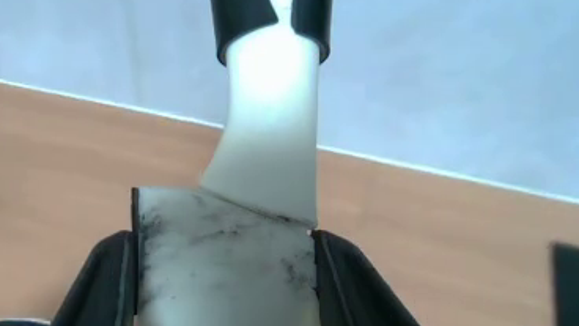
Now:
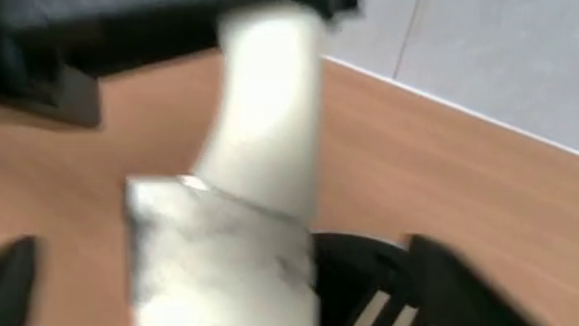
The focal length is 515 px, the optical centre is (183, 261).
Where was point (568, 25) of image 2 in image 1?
hidden
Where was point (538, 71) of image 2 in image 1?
hidden
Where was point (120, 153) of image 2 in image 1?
out of view
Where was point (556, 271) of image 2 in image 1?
hidden
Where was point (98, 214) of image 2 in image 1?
out of view
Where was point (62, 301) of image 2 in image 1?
out of view
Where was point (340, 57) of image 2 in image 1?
[89, 99]
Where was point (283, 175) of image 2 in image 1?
moved
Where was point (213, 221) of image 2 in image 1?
moved
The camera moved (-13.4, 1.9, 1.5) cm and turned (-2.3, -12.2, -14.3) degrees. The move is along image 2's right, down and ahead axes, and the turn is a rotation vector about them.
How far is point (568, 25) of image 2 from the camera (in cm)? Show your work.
Match in image 1: hidden, so can't triangulate
Depth ≈ 51.5 cm
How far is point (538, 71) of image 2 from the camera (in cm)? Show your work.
Match in image 1: hidden, so can't triangulate
Depth ≈ 56.0 cm
